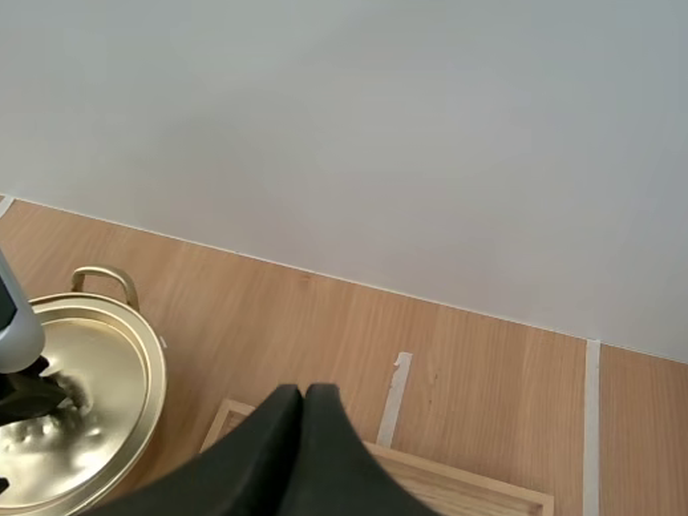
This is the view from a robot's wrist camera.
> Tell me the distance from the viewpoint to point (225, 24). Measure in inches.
12.3 inches
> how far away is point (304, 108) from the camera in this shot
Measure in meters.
0.346 meters
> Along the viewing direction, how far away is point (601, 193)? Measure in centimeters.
32.8 centimeters
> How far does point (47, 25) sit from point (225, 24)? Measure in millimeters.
136 millimeters
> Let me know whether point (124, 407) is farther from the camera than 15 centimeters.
Yes
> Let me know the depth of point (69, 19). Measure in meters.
0.344 meters
